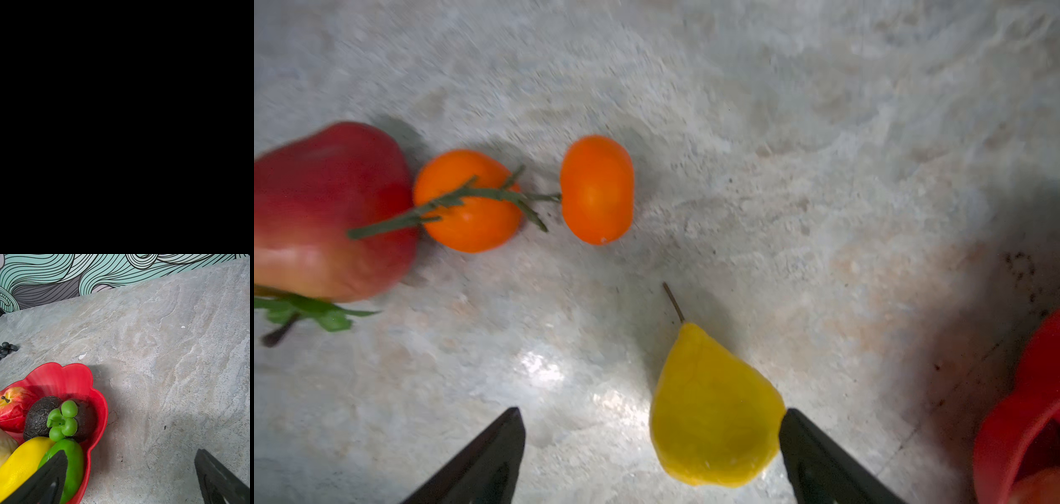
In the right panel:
The horizontal offset in the image from the tool tip to the yellow fruit at (712, 409) is 24 mm right.
The approach depth from the fingertips to the yellow fruit at (712, 409) is about 10 mm.
